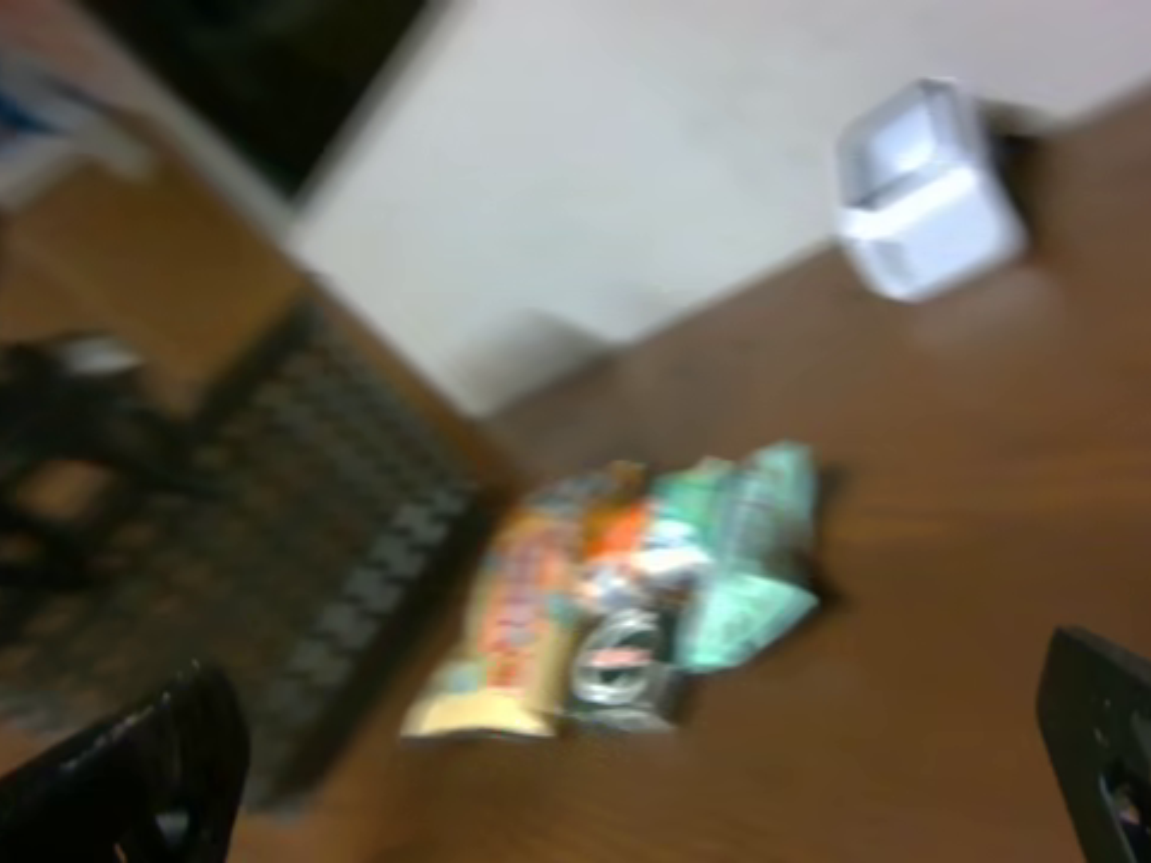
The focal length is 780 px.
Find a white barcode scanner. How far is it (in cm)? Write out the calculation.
Pixel: (924, 192)
Edge pixels: (838, 220), (996, 163)
Span in pixels = sqrt((996 - 838)^2 + (220 - 163)^2) = 168 px
True span ≈ 9.5 cm
Distance from the camera = focal length * true span / span in pixels = 780 * 9.5 / 168 = 44.1 cm
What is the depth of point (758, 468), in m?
0.414
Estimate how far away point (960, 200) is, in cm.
44.3
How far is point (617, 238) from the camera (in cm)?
77.8
